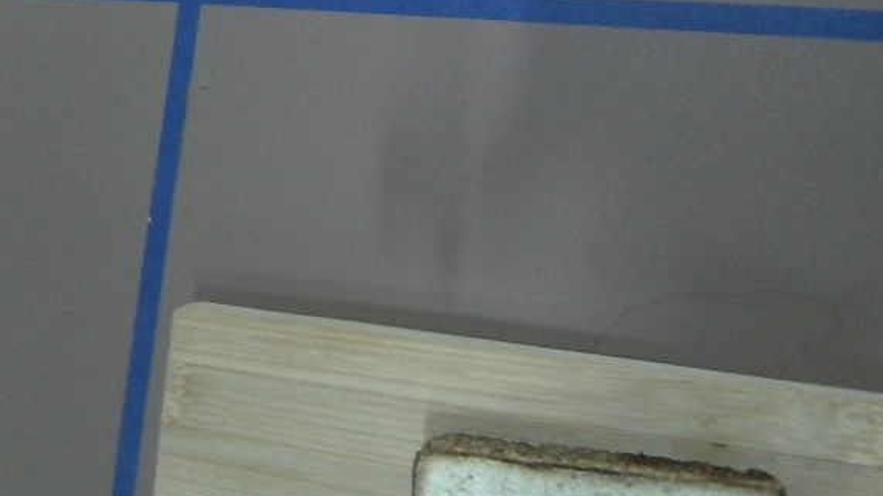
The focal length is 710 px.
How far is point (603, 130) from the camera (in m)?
0.251
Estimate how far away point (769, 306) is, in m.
0.236
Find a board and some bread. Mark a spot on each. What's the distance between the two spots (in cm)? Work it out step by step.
Board: at (297, 417), depth ≈ 24.9 cm
Bread: at (472, 481), depth ≈ 22.1 cm
Offset in the image plane ≈ 6.2 cm
Depth offset = 24.9 − 22.1 = 2.8 cm
Distance = √(offset in the image plane² + depth offset²) = √(6.2² + 2.8²) = 6.8 cm
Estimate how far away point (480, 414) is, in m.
0.236
